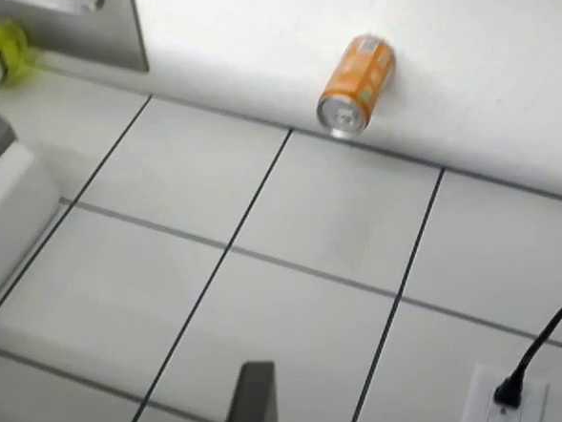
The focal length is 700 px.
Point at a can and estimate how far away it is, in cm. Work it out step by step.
Position in the image: (365, 68)
Endpoints: (332, 134), (380, 38)
Apparent size = √((380 - 332)² + (134 - 38)²) = 107 px
Physical size ≈ 11.4 cm
Distance = focal length × physical size / apparent size = 700 × 11.4 / 107 = 74.6 cm
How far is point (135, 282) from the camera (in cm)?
74.5
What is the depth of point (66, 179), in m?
0.831
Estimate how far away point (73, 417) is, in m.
0.653
